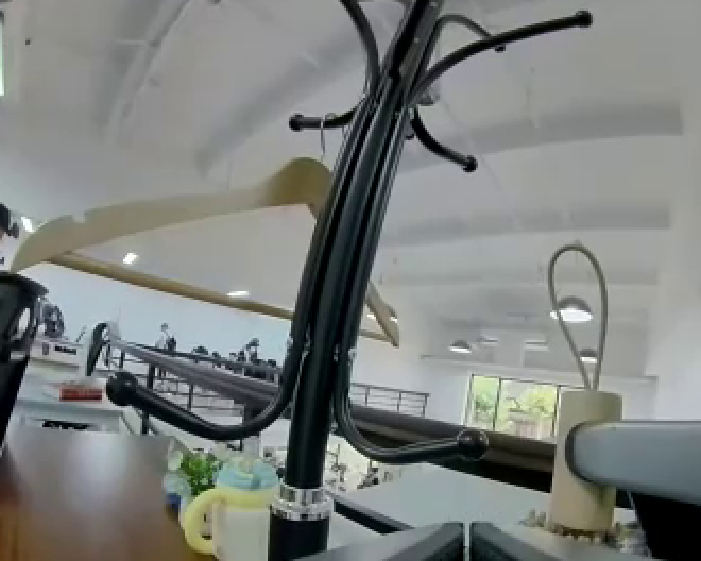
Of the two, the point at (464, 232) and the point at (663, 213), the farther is the point at (464, 232).
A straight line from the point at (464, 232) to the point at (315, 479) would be 4.69m long.
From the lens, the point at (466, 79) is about 2.58m away.
